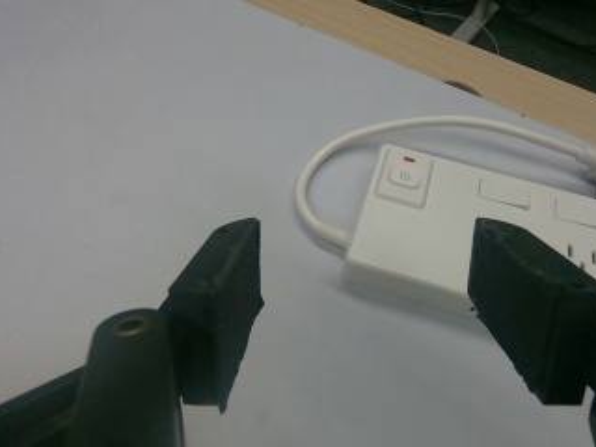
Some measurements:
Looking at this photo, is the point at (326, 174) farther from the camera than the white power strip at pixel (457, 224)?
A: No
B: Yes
B

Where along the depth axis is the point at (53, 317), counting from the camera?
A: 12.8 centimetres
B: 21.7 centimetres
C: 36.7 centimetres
B

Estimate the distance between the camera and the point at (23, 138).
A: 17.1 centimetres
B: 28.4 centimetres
B

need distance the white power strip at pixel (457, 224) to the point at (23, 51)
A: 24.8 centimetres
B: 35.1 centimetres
B

